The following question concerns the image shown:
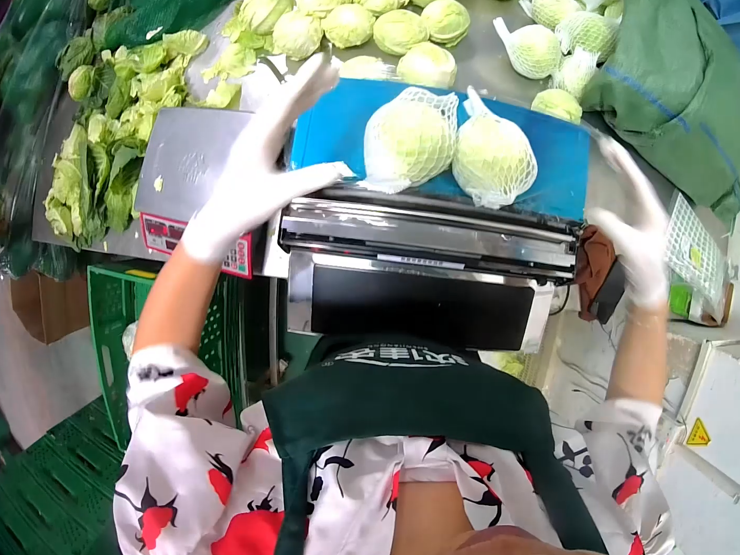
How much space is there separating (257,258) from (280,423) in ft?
1.521

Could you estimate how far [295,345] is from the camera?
1418mm

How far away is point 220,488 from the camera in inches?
6.49

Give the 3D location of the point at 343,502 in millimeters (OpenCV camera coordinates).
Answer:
(-21, 141, 167)

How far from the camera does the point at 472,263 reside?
1.712ft

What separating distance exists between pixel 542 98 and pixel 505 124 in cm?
28.8

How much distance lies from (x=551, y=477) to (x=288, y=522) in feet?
0.640

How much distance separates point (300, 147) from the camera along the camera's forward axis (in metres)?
0.452

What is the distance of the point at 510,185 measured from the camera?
0.363 m

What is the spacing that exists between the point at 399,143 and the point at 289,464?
0.334 metres

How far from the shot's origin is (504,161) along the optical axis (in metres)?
0.344

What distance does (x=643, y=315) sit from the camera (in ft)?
0.847

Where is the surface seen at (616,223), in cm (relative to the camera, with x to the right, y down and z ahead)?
(22.2, -5.0, 22.8)

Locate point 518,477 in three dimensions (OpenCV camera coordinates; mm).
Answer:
(103, 148, 184)

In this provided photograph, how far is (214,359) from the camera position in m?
0.767

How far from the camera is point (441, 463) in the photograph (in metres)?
0.194
